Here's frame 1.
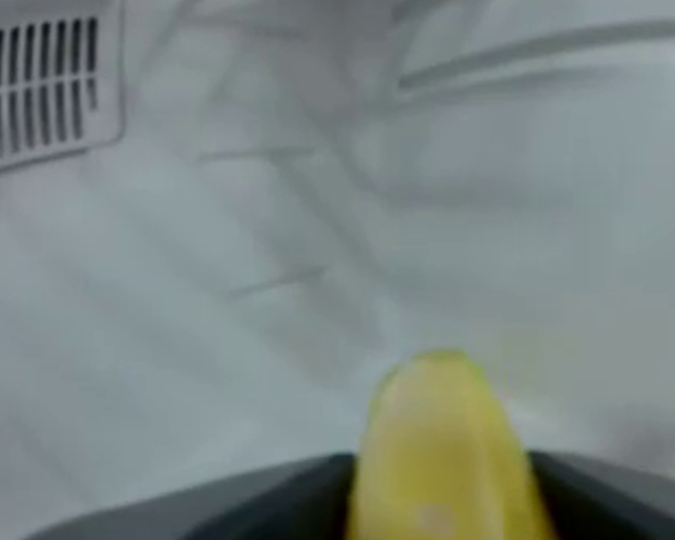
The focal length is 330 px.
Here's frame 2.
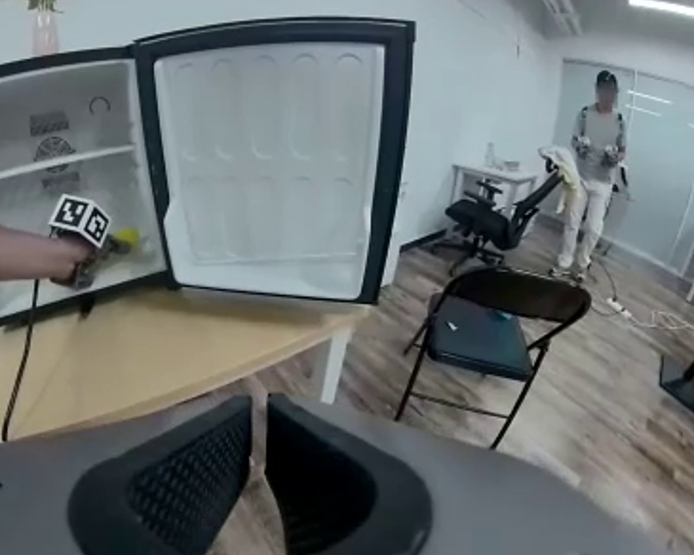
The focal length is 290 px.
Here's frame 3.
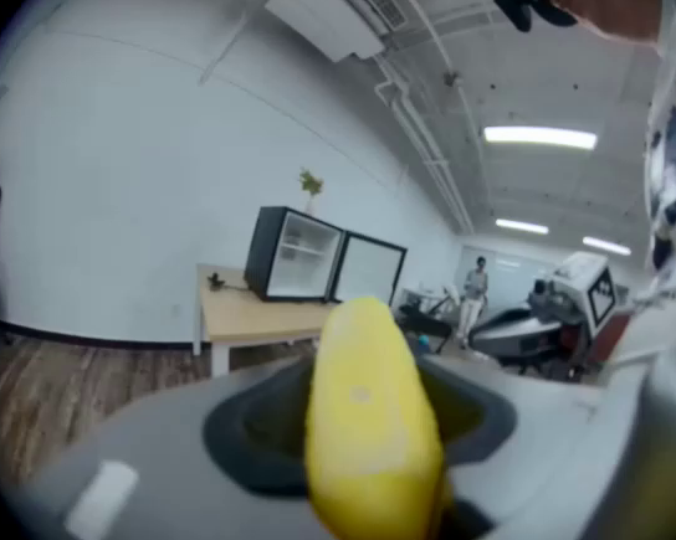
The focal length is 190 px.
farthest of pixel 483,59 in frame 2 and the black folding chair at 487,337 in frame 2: Pixel 483,59 in frame 2
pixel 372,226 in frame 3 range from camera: 2404 mm
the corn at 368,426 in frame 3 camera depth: 70 mm
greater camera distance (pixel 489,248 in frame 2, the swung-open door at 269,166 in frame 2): Pixel 489,248 in frame 2
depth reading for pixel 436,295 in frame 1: 155 mm
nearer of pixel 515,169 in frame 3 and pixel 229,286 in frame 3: Pixel 229,286 in frame 3
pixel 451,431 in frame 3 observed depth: 63 mm
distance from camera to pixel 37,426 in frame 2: 221 mm
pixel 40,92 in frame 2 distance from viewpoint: 269 mm
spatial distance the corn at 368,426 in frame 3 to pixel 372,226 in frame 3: 2461 mm
